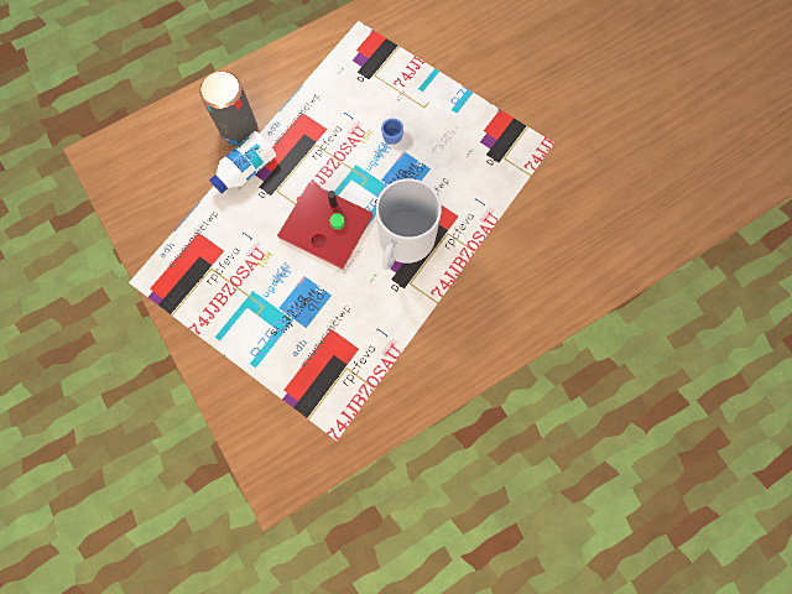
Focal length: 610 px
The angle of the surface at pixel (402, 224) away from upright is 90°.
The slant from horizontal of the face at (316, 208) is 0°.
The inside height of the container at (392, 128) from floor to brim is 2.2 centimeters.
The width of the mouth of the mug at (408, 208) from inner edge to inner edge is 9.0 centimeters.
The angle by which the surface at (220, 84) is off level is 0°.
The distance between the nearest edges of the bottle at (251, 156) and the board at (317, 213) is 7.2 centimeters.
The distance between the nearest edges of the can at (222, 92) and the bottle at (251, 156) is 0.9 centimeters.
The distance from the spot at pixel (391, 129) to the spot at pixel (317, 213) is 20.4 centimeters.
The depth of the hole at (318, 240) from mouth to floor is 0.9 centimeters.
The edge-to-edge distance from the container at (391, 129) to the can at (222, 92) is 21.7 centimeters.
